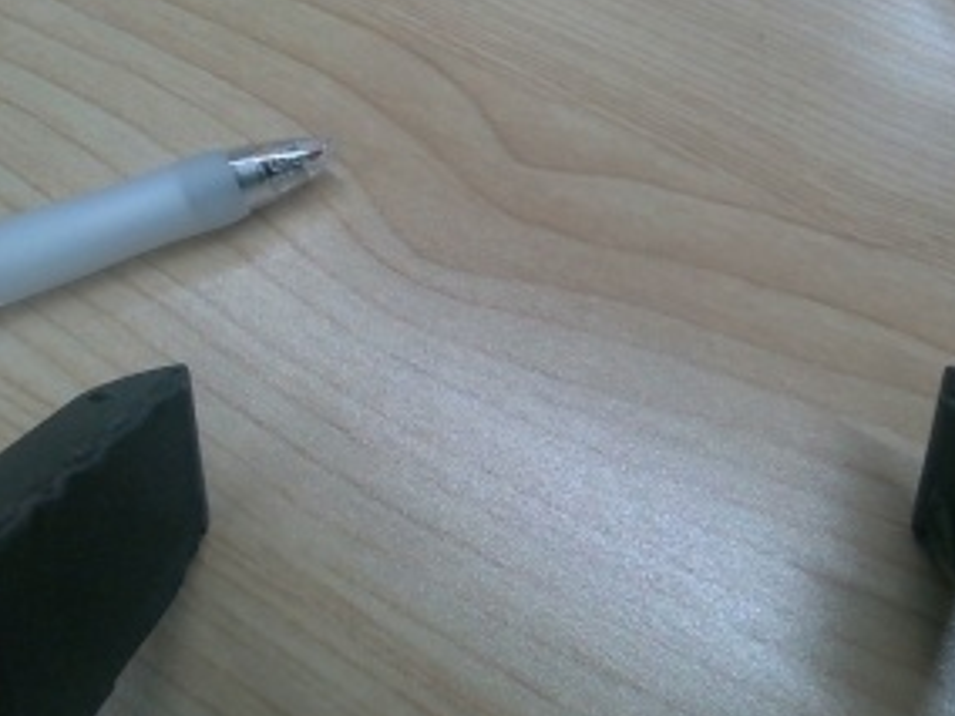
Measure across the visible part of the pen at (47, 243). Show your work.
Physical size ≈ 1.1 cm
Opposite edges: (36, 210), (61, 283)
Size in the image = √((61 − 36)² + (283 − 210)²) = 77 px
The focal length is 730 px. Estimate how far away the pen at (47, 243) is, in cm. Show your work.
Depth = focal length × physical size / size in the image = 730 × 1.1 / 77 = 10.4 cm
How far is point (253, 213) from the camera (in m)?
0.119
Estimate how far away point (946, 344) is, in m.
0.108
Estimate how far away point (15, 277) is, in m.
0.106
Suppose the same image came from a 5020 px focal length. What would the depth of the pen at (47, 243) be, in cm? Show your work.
Depth = focal length × physical size / size in the image = 5020 × 1.1 / 77 = 71.7 cm
